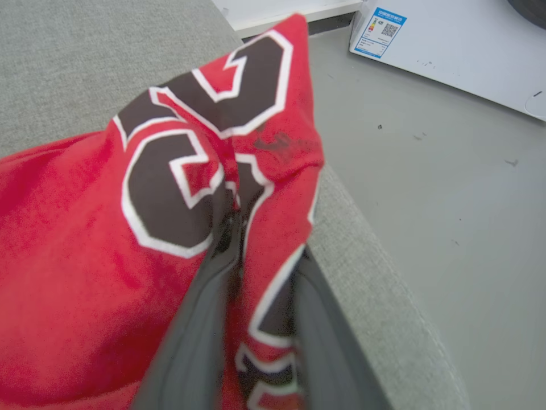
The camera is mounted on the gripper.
[request] farther from camera: point column 44, row 118 than point column 103, row 55?
[reply] No
[request] Range to point column 9, row 100, in centimetres?
[reply] The depth is 13 cm.
[request] What's the distance from my viewpoint to point column 67, row 140, in centimetres?
[reply] 12 cm, roughly.
[request] What distance separates point column 30, row 137 from the camera, in centimetres?
[reply] Roughly 12 cm.
[request] Camera-to-point column 31, row 16 range, in centimetres?
[reply] Close to 15 cm.
[request] Give me the depth of point column 179, row 18. (in centimetres)
[reply] About 19 cm.
